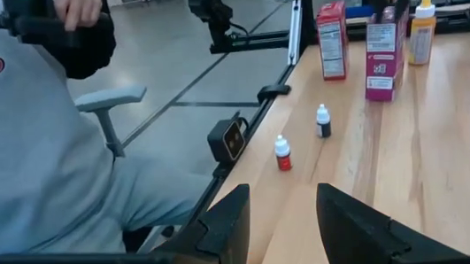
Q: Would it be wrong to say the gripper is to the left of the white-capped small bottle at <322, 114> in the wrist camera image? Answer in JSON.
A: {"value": "no"}
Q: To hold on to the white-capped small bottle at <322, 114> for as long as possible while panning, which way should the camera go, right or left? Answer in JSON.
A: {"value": "right"}
